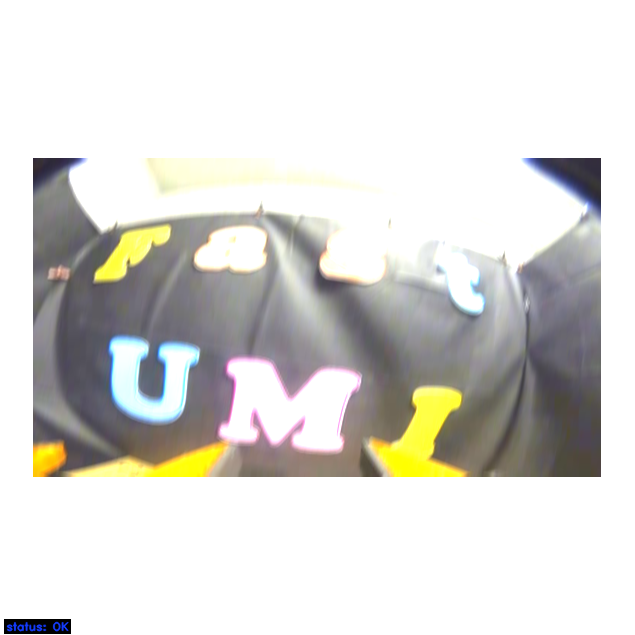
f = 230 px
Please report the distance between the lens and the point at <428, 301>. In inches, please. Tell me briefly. 27.4 inches.
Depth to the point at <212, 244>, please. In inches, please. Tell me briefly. Estimated at 27.9 inches.
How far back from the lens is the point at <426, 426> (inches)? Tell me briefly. Close to 23.5 inches.
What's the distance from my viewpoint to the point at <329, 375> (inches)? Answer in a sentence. Its depth is about 24.4 inches.
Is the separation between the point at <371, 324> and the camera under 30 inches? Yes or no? yes
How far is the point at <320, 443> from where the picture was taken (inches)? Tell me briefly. Somewhere near 22.4 inches.
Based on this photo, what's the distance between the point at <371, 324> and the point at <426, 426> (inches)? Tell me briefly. Approximately 16.3 inches.
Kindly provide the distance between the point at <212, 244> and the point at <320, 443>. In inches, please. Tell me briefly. Just about 32.3 inches.
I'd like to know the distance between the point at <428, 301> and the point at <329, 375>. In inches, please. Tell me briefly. roughly 17.0 inches
